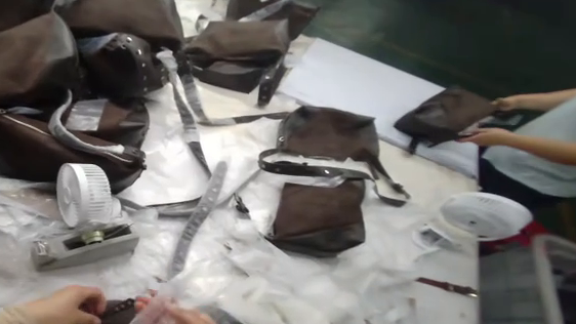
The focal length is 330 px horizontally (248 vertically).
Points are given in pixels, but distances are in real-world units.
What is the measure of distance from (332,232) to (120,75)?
0.743 m

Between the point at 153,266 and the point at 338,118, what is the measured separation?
2.811 ft

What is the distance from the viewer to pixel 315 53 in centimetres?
168.2

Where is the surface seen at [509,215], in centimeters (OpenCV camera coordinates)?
(48.3, 18.2, 102.7)

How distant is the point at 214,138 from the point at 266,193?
26.2 centimetres

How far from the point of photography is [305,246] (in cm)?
80.7

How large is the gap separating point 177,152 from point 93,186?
399 mm

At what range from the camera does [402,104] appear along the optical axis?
1601mm

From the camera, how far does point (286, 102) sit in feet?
4.200

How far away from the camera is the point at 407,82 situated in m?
1.749

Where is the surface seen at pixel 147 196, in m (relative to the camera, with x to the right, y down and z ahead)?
(-0.326, 0.101, 0.761)

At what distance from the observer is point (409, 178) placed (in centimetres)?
131.2

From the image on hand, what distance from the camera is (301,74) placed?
1.478 metres

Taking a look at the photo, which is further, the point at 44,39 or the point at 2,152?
the point at 44,39

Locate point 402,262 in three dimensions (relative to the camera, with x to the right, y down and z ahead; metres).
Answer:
(0.267, 0.334, 0.947)

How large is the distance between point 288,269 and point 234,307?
17.5cm

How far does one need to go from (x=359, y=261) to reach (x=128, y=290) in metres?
0.549

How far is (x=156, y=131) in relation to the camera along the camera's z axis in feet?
3.080

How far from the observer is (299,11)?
59.45 inches
